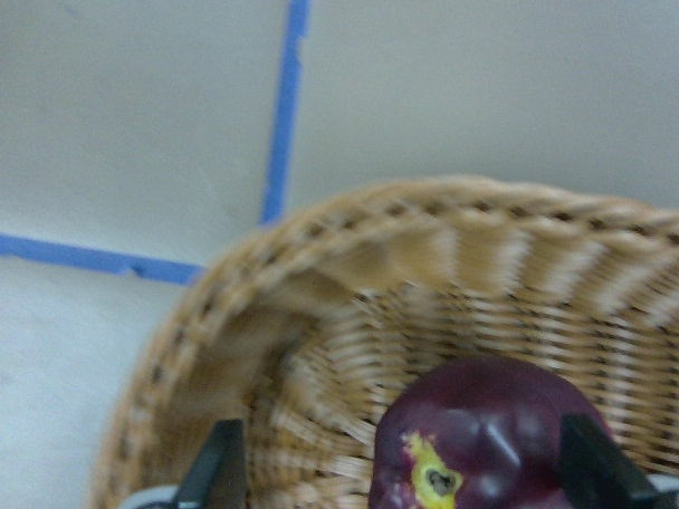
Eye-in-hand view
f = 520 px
Is a right pan the correct fix for the dark purple-maroon apple at 467,441 being off-centre?
Answer: Yes.
Pulling the dark purple-maroon apple at 467,441 to centre it in the picture: is the trailing edge its left or right side?
Answer: Right.
